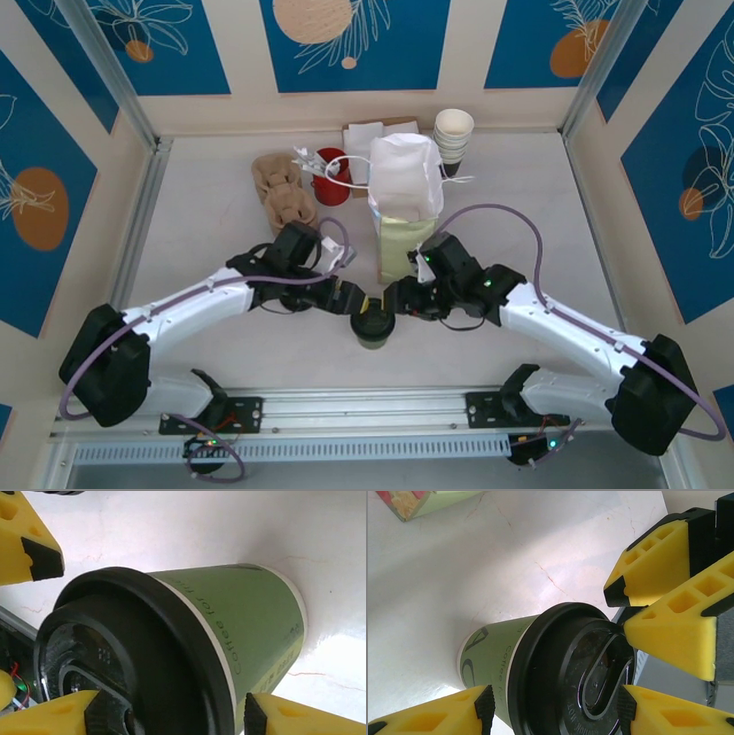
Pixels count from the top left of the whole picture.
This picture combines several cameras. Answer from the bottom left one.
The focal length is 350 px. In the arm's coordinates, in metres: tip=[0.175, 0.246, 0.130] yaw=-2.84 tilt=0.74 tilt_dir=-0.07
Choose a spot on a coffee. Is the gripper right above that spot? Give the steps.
Coffee: pixel (190, 637)
Going straight down, the gripper lands at: (187, 701)
Gap right in the image ≈ -0.005 m
Gap up in the image ≈ 0.015 m
Image right, in the arm's axes = (cos(yaw), sin(yaw)) = (cos(-2.84), sin(-2.84)) = (-0.955, -0.297)
Image up, in the arm's axes = (-sin(yaw), cos(yaw)) = (0.297, -0.955)
Move = gap right * image right + gap up * image up = -0.005 * (-0.955, -0.297) + 0.015 * (0.297, -0.955) = (0.009, -0.013) m
New position = tip + move = (0.175, 0.246) + (0.009, -0.013) = (0.184, 0.233) m
Distance to move = sqrt(0.009^2 + (-0.013)^2) = 0.016 m
Lined up (within 0.02 m)? 0.016 < 0.02, so yes
